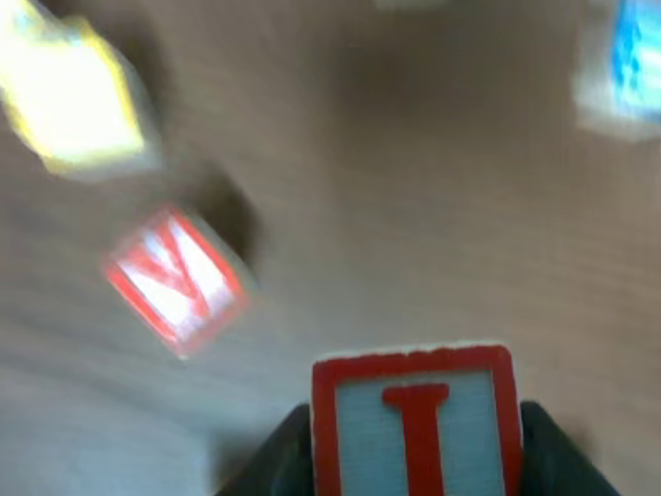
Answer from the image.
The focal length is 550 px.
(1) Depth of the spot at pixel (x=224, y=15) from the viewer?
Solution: about 20.5 centimetres
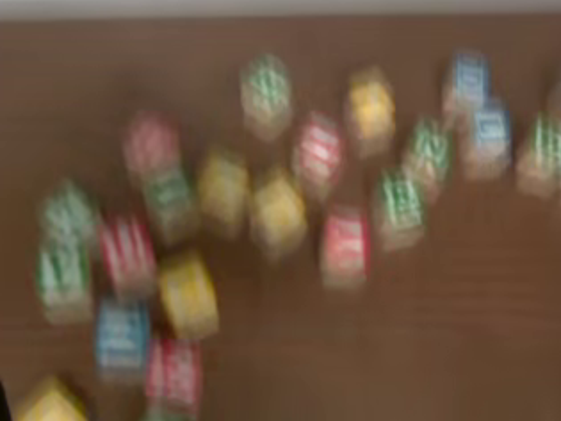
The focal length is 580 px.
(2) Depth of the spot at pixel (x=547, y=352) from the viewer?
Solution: about 41.7 centimetres
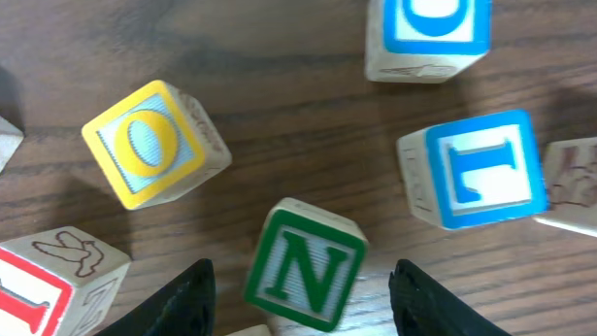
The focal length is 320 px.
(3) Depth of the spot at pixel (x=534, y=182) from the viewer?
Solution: about 8.7 centimetres
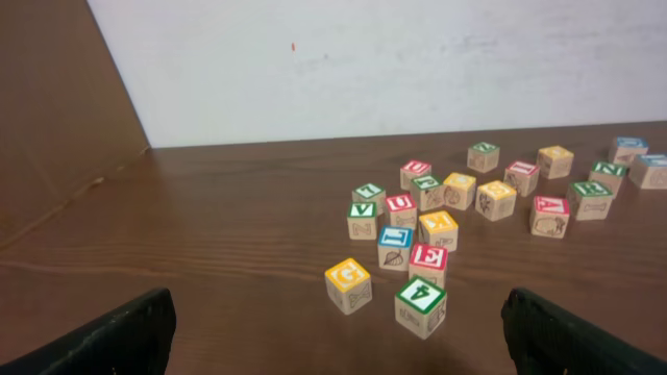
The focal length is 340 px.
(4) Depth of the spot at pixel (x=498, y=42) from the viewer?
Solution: about 51.4 centimetres
